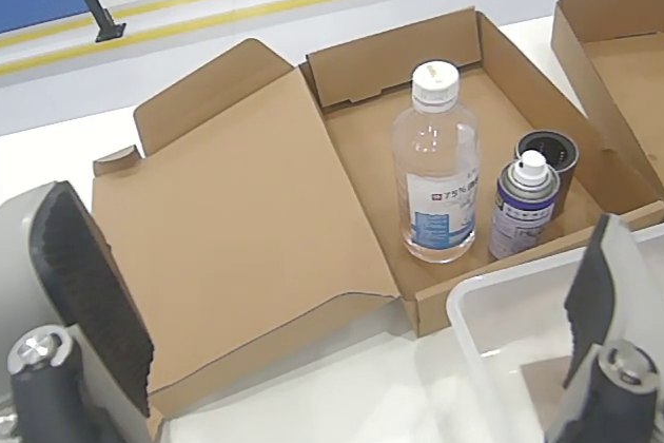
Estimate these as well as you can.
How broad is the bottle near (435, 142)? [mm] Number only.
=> 60
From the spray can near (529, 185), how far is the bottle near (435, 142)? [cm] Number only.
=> 7.7
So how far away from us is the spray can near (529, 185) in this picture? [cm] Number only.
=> 36.3
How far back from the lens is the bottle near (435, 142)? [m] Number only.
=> 0.352
